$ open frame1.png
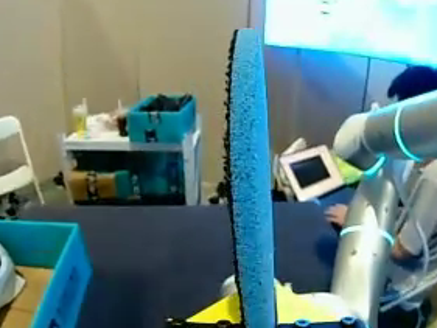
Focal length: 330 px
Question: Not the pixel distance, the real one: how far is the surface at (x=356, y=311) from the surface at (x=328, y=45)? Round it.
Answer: roughly 1.6 m

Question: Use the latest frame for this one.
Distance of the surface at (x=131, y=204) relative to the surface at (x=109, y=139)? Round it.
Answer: Around 0.4 m.

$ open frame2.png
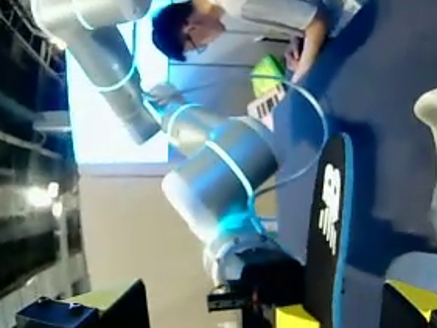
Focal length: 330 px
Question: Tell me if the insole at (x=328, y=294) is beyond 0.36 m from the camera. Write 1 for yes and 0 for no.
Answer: 0

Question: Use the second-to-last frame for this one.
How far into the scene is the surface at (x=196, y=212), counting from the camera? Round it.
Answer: 1.0 m, roughly.

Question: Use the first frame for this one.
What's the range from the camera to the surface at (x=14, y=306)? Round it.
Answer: I'd say 0.6 m.

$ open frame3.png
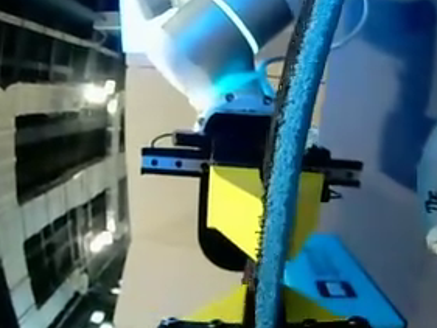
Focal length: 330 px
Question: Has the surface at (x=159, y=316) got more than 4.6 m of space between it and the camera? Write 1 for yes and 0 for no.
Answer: 0

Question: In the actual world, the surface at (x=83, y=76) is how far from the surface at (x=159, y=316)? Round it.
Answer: Around 5.2 m, point to point.

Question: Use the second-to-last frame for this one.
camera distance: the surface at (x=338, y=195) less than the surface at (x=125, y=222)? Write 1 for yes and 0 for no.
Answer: 1

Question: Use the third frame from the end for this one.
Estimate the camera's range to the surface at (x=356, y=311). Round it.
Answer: Estimated at 0.4 m.

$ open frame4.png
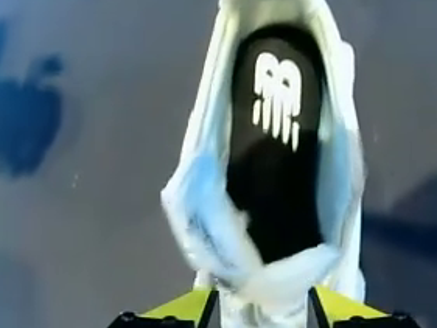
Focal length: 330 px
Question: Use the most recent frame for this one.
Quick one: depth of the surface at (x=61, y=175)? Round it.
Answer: Its depth is about 0.3 m.

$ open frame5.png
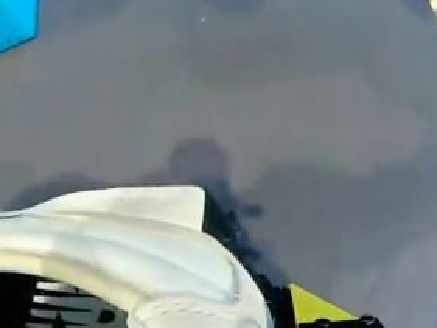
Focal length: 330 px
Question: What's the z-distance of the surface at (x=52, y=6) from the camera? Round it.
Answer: Maybe 0.4 m.

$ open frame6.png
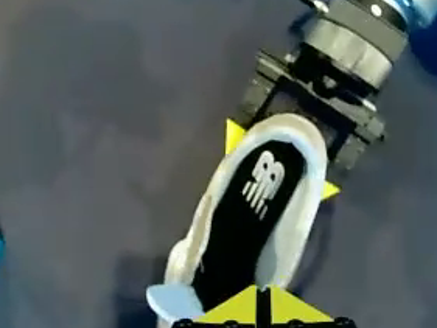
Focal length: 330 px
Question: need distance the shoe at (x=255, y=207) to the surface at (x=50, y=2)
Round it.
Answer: ~0.4 m

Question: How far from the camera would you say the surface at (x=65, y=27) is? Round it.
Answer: It's 0.4 m away.

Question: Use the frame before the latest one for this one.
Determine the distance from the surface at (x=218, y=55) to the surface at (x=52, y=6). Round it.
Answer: About 0.3 m.

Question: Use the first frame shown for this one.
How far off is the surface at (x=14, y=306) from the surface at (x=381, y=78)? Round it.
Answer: Looks like 2.2 m.

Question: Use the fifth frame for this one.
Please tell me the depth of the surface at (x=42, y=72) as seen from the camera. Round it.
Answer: Roughly 0.4 m from the viewpoint.

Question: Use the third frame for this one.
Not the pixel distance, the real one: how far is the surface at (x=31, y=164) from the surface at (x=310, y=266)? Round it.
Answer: Roughly 5.7 m.

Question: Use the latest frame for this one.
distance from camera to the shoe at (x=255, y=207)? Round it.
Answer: Around 0.3 m.

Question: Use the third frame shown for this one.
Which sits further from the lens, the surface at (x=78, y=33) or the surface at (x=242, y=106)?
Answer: The surface at (x=78, y=33) is further away.

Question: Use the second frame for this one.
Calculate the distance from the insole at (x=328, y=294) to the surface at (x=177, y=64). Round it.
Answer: My estimate is 2.3 m.

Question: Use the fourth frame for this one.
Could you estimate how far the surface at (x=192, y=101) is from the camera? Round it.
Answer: Looks like 0.3 m.

